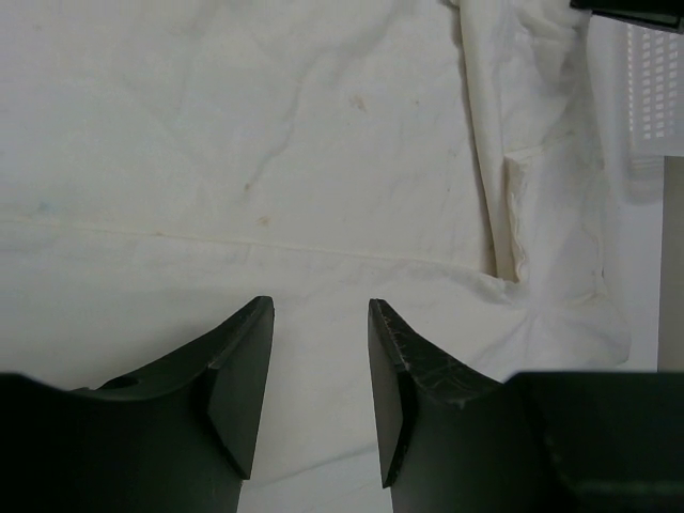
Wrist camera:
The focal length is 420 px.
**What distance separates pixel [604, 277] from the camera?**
18.9 inches

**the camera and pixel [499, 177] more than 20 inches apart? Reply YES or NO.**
NO

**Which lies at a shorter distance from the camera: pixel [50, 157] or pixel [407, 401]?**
pixel [407, 401]

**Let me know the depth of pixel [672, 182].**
25.1 inches

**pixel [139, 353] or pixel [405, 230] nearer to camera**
pixel [139, 353]

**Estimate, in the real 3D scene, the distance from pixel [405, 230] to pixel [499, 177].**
4.0 inches

